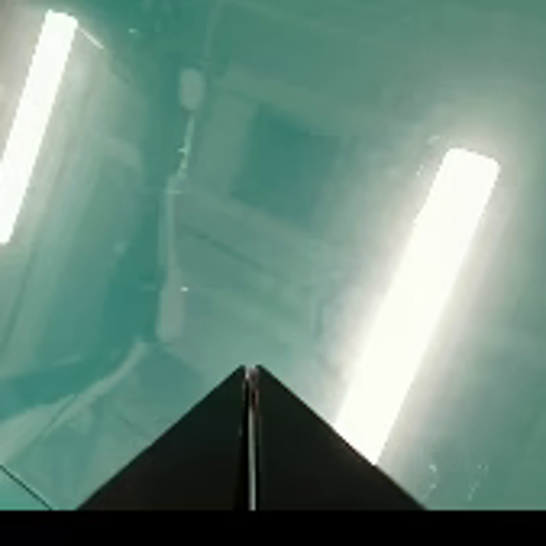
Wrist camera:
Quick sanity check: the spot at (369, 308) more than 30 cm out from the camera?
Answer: Yes.
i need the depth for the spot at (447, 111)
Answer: 44.1 cm from the camera.
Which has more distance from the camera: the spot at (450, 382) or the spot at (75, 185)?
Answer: The spot at (75, 185) is more distant.
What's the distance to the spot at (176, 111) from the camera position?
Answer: About 53.1 cm.
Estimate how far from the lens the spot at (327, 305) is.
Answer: Approximately 47.3 cm.
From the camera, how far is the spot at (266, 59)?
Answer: The depth is 49.8 cm.
